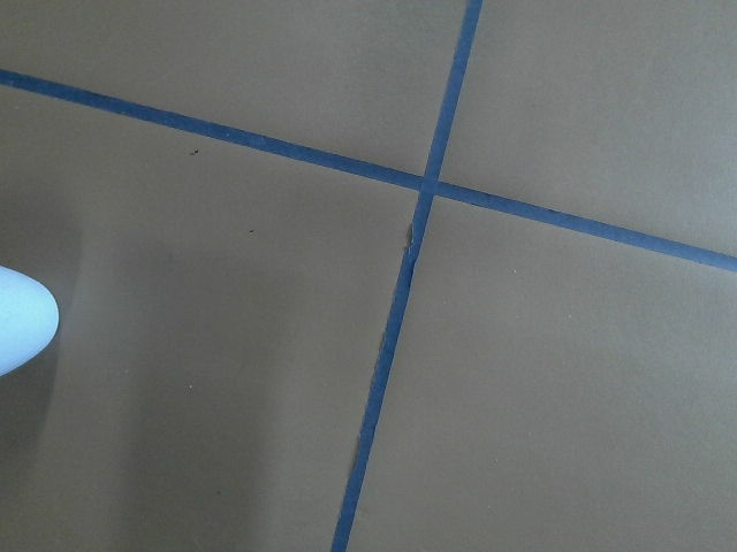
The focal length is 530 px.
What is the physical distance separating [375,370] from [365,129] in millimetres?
167

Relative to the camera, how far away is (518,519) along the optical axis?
370mm

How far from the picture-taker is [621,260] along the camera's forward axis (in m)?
0.377

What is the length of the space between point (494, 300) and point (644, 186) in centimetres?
13.5

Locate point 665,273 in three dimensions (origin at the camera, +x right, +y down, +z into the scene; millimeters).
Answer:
(210, -1, 379)

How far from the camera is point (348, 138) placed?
1.201 feet

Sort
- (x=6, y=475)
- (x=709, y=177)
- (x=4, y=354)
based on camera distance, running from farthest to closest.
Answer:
(x=709, y=177) > (x=6, y=475) > (x=4, y=354)

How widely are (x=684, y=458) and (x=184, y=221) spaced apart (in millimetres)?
387

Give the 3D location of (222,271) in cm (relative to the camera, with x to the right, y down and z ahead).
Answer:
(-9.9, -0.2, 36.0)

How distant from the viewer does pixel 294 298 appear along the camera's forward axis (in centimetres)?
36.3

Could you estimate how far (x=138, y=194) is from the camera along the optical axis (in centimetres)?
35.7

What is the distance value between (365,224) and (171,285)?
13.7 centimetres

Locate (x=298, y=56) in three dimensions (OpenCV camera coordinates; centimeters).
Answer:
(-4.9, -14.9, 36.5)

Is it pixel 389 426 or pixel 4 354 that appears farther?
pixel 389 426

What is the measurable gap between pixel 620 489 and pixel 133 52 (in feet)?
1.484

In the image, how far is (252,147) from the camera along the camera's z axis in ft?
1.189

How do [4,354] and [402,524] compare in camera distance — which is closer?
[4,354]

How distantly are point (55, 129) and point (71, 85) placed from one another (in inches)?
1.24

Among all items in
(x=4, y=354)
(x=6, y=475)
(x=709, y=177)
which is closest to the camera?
(x=4, y=354)

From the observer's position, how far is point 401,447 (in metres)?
0.366

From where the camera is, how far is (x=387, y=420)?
14.39 inches

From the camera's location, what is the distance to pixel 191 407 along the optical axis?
1.174ft
